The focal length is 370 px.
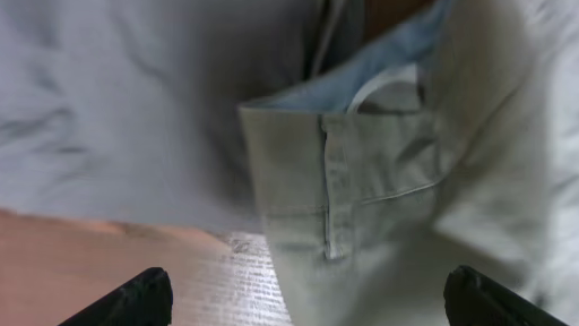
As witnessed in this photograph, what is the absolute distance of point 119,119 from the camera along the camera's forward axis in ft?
0.554

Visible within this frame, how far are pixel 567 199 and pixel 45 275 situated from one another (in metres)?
0.277

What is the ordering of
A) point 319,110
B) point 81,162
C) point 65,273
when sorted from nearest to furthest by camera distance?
point 319,110 → point 81,162 → point 65,273

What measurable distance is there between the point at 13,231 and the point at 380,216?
200 mm

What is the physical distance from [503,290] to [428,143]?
11.0cm

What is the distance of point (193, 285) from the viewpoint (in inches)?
7.94

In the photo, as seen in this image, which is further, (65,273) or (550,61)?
(65,273)

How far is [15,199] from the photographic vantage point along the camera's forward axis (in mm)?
186

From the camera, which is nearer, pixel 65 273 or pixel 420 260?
pixel 420 260

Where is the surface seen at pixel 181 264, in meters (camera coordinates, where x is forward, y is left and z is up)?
(0.201, 0.058, -0.054)

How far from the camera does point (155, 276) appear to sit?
3.51 inches

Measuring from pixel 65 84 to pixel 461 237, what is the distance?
0.200 m

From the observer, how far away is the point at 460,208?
177 mm

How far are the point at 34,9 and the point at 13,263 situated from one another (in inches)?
5.54

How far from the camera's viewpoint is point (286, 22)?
0.553ft

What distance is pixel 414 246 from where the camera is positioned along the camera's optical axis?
0.593 ft

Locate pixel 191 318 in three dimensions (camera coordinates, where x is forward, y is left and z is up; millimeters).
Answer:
(205, 53, -85)

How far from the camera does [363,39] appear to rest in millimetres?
172

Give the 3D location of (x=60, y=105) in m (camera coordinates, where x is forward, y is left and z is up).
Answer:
(0.169, 0.103, 0.026)

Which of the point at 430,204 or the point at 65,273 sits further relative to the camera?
the point at 65,273

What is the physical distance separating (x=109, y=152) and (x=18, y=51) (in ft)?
0.186

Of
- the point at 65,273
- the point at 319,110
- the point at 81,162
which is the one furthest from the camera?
the point at 65,273

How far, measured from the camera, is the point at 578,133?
166 mm
